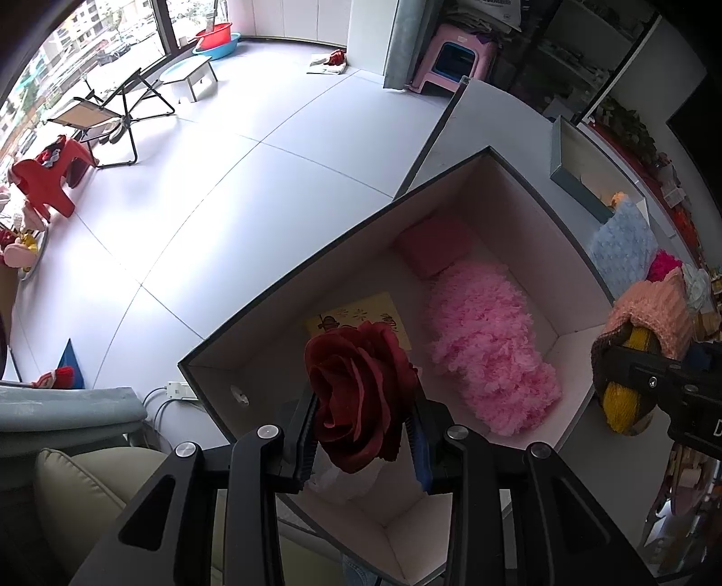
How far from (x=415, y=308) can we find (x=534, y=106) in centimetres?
178.4

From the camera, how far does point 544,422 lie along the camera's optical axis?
17.1 centimetres

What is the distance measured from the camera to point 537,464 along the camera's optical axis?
0.057 meters

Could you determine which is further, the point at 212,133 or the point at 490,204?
the point at 212,133

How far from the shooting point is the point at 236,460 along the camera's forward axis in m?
0.061

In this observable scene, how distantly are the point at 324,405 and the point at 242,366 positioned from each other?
0.151m

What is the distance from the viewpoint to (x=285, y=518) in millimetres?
192

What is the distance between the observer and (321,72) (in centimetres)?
113.6

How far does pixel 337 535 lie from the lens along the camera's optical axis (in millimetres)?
120

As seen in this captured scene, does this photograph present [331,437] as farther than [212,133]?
No

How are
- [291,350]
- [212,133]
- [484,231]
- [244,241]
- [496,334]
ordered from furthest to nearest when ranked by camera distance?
[212,133]
[244,241]
[484,231]
[291,350]
[496,334]

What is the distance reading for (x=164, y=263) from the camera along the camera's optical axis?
79.2 centimetres

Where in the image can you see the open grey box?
[451, 167]

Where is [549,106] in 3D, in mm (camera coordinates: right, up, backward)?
(1112, 1207, -1041)

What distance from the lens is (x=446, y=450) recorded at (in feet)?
0.234

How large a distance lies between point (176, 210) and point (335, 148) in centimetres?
67.5

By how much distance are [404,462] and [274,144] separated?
46.10 inches

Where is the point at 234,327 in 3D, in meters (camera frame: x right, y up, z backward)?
(-0.071, -0.011, -0.140)
